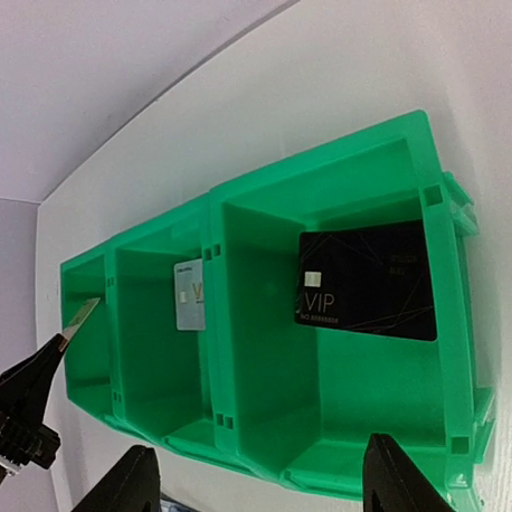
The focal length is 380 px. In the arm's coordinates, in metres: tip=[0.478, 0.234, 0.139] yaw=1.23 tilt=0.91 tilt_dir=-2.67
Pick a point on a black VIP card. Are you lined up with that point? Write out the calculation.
Black VIP card: pixel (364, 278)
Spot straight below the gripper: (421, 381)
Error right in the picture ~ -0.021 m
Error up in the picture ~ 0.057 m
Picture right, in the arm's axes = (cos(yaw), sin(yaw)) = (cos(1.23), sin(1.23)) = (0.334, 0.942)
Picture up, in the arm's axes = (-sin(yaw), cos(yaw)) = (-0.942, 0.334)
Move = error right * picture right + error up * picture up = -0.021 * (0.334, 0.942) + 0.057 * (-0.942, 0.334) = (-0.061, -0.001) m
Goal = tip + move = (0.478, 0.234) + (-0.061, -0.001) = (0.417, 0.233) m
Distance to move = sqrt((-0.061)**2 + (-0.001)**2) = 0.061 m
Lined up (within 0.02 m)? 0.061 >= 0.02, so no
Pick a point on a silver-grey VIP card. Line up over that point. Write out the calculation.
Silver-grey VIP card: pixel (188, 273)
Spot straight below the gripper: (421, 381)
Error right in the picture ~ -0.172 m
Error up in the picture ~ 0.073 m
Picture right, in the arm's axes = (cos(yaw), sin(yaw)) = (cos(1.23), sin(1.23)) = (0.334, 0.942)
Picture up, in the arm's axes = (-sin(yaw), cos(yaw)) = (-0.942, 0.334)
Move = error right * picture right + error up * picture up = -0.172 * (0.334, 0.942) + 0.073 * (-0.942, 0.334) = (-0.126, -0.138) m
Goal = tip + move = (0.478, 0.234) + (-0.126, -0.138) = (0.352, 0.096) m
Distance to move = sqrt((-0.126)**2 + (-0.138)**2) = 0.187 m
Lined up already (within 0.02 m)? 0.187 >= 0.02, so no
